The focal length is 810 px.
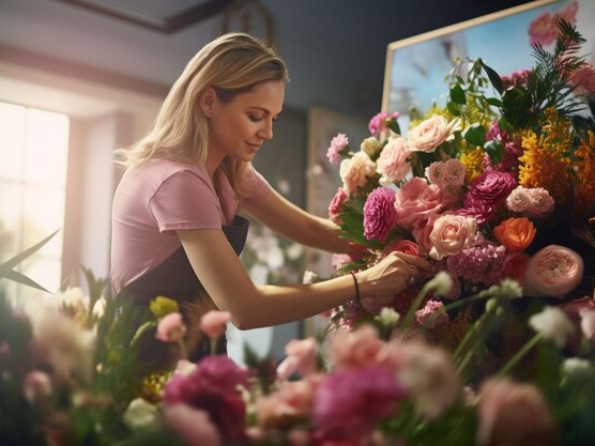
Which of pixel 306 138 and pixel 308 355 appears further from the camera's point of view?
pixel 306 138

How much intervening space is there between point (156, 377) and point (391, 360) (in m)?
0.30

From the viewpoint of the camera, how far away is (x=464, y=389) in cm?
59

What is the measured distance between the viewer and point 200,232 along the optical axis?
3.86ft

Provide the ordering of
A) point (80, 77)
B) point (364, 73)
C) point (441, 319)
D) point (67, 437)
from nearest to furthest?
point (67, 437) → point (441, 319) → point (80, 77) → point (364, 73)

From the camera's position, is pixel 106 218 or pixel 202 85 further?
pixel 106 218

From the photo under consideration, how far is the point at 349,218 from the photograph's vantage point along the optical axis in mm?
1316

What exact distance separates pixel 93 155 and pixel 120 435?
357cm

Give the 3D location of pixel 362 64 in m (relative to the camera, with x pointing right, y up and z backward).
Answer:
(0.36, 0.87, -4.47)

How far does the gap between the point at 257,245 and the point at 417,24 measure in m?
1.40

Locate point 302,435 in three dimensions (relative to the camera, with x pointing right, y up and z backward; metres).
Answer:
(0.00, -0.12, -0.47)

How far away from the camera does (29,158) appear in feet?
12.6

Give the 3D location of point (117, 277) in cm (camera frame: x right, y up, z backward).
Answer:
(-29, -9, -130)

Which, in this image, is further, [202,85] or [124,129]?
[124,129]

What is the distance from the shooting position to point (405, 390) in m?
0.43

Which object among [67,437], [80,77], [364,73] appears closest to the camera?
[67,437]

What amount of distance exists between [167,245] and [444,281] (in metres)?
0.68

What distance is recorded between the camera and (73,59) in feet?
11.9

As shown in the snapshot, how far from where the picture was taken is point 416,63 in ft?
6.16

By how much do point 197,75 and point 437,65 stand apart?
758mm

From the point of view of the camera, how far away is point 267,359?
1.96 ft

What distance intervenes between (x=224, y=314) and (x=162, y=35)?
132 inches

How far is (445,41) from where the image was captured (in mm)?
1785
